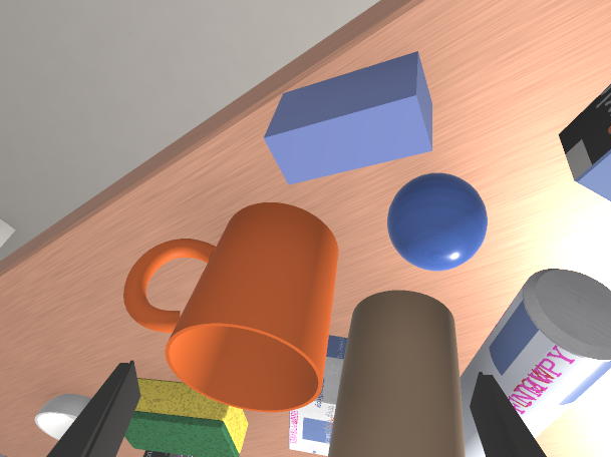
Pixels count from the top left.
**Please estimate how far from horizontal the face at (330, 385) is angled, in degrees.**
90 deg

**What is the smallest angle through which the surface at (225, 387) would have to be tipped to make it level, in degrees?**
88 deg

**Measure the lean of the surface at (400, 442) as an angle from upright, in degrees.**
0 deg

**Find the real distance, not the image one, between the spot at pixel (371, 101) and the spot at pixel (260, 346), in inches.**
5.9 in

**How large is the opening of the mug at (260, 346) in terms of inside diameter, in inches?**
2.6 in

